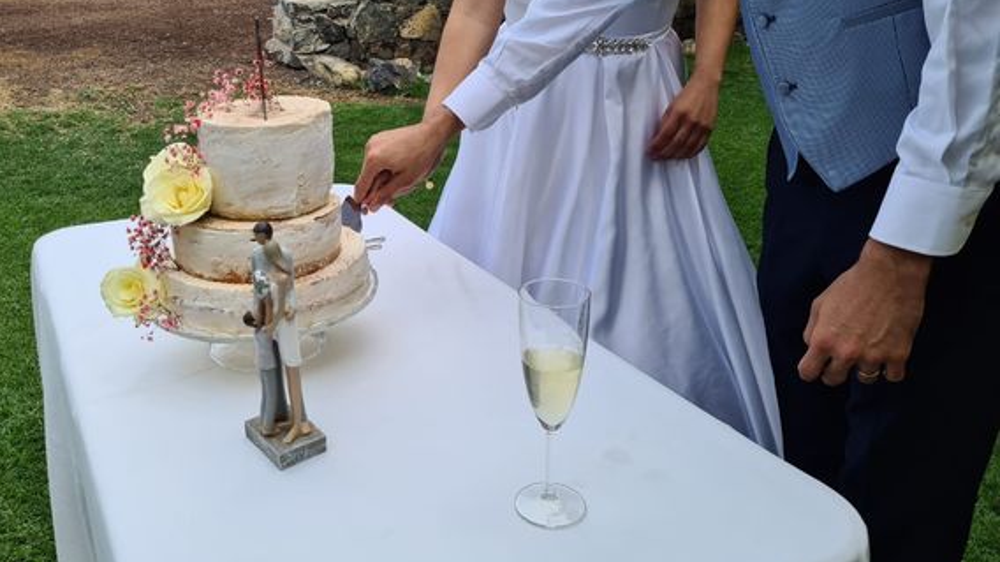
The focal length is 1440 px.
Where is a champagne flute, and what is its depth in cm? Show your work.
Pixel: (551, 383)
Opposite edges: (548, 527), (555, 279)
Size in pixels = √((555 − 548)² + (527 − 279)²) = 248 px
True size ≈ 23.4 cm
Depth = focal length × true size / size in pixels = 1440 × 23.4 / 248 = 135.9 cm
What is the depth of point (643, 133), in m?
2.108
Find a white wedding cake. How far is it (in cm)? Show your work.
Pixel: (229, 212)
Opposite edges: (138, 321), (328, 138)
Size in pixels = √((328 − 138)² + (321 − 138)²) = 264 px
True size ≈ 28.6 cm
Depth = focal length × true size / size in pixels = 1440 × 28.6 / 264 = 156.0 cm
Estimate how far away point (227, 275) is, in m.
1.556
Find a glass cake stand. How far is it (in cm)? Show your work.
Pixel: (247, 347)
Opposite edges: (168, 332), (377, 289)
Size in pixels = √((377 − 168)² + (332 − 289)²) = 213 px
True size ≈ 24.6 cm
Depth = focal length × true size / size in pixels = 1440 × 24.6 / 213 = 166.3 cm
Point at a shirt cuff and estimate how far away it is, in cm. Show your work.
Pixel: (926, 215)
Opposite edges: (875, 219), (979, 210)
Size in pixels = √((979 − 875)² + (219 − 210)²) = 104 px
True size ≈ 9.9 cm
Depth = focal length × true size / size in pixels = 1440 × 9.9 / 104 = 137.1 cm
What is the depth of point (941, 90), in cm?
133.1
